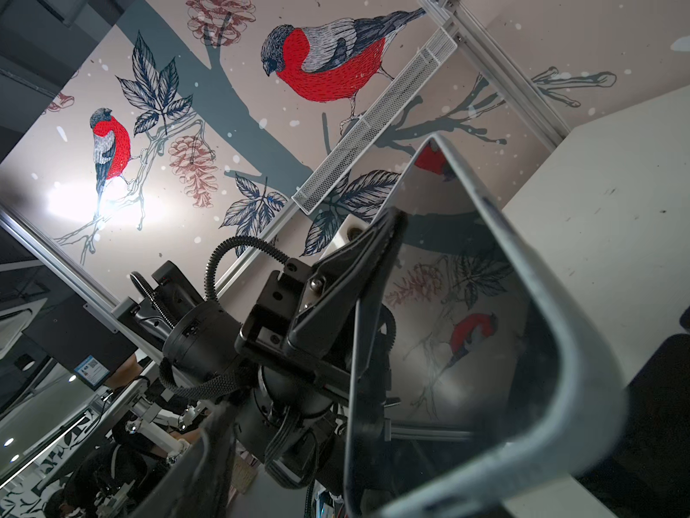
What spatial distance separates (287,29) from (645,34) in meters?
0.661

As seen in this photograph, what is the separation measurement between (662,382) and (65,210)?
103.2cm

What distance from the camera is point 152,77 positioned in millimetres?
646

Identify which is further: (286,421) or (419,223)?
(286,421)

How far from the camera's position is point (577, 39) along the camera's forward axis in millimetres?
575

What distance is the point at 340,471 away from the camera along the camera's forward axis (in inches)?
16.46

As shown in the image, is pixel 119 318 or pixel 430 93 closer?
pixel 119 318

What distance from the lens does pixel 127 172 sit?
659 mm

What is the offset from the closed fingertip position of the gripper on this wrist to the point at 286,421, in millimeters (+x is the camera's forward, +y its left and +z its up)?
(81, 27, -43)

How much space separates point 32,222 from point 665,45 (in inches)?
50.72

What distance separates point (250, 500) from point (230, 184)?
68.1 centimetres

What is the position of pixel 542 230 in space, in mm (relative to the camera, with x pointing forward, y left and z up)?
(528, -334, 46)

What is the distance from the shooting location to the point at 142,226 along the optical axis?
0.675 m

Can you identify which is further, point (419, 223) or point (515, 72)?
point (515, 72)

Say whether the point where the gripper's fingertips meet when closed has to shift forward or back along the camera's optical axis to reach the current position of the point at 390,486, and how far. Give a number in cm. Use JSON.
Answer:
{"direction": "back", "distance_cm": 2.8}

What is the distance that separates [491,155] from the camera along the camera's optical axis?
2.469 ft

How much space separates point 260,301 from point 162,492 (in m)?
0.114

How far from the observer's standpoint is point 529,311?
0.174 feet

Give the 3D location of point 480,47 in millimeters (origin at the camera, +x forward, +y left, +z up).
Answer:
(694, -308, 458)

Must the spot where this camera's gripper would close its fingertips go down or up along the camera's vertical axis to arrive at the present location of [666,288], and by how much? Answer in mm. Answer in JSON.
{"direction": "up", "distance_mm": 23}

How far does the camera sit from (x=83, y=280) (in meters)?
0.646

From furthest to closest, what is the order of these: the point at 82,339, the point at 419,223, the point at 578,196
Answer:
the point at 82,339 → the point at 578,196 → the point at 419,223

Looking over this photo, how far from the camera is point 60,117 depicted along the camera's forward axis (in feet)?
2.064

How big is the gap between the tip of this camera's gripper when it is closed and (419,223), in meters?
0.079

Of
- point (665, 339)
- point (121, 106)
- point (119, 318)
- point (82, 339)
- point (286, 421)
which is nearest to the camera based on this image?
point (286, 421)

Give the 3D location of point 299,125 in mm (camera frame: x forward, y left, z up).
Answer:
(698, 113, 304)

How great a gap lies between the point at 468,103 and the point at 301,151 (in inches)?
16.66
